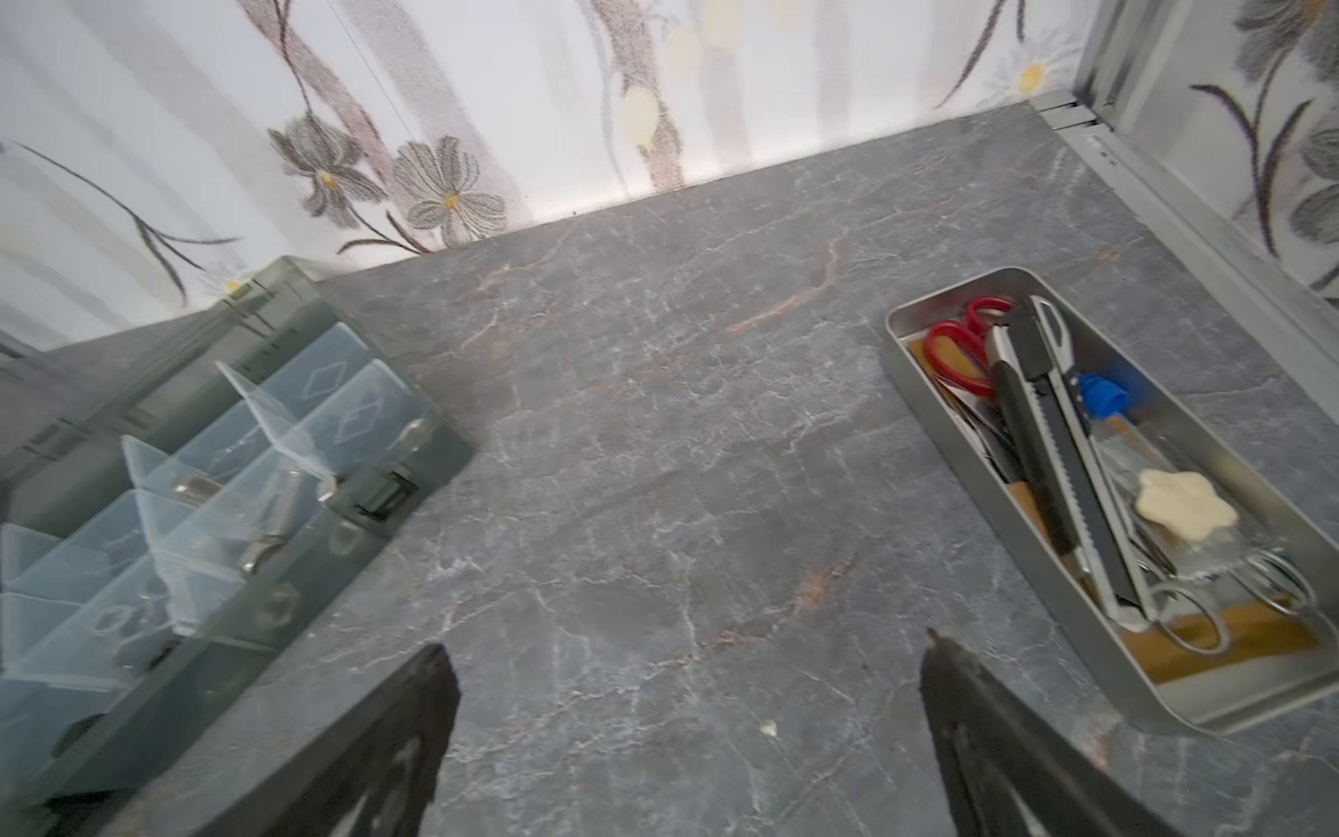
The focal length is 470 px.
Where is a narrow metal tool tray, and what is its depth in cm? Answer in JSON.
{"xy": [1224, 699], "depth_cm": 17.4}
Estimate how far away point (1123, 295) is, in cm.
27.5
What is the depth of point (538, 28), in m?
0.38
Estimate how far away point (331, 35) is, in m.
0.37
